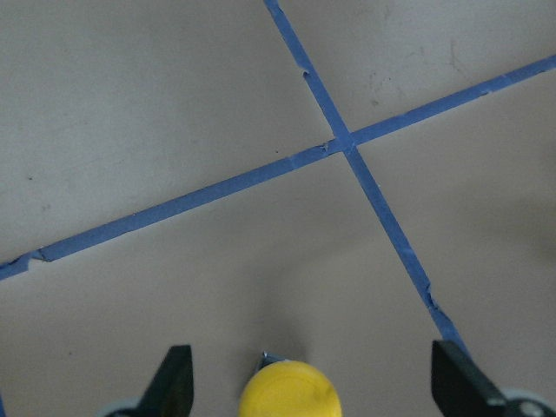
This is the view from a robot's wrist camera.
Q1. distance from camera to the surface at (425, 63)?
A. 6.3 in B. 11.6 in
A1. B

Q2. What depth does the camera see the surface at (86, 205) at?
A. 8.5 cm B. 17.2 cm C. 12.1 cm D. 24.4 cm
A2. D

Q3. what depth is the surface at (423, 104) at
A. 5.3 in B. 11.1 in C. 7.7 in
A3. B

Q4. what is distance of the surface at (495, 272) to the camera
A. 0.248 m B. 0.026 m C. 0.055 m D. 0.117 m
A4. A

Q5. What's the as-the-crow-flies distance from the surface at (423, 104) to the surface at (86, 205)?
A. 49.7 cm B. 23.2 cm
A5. B

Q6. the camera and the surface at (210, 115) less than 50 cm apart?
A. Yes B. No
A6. A

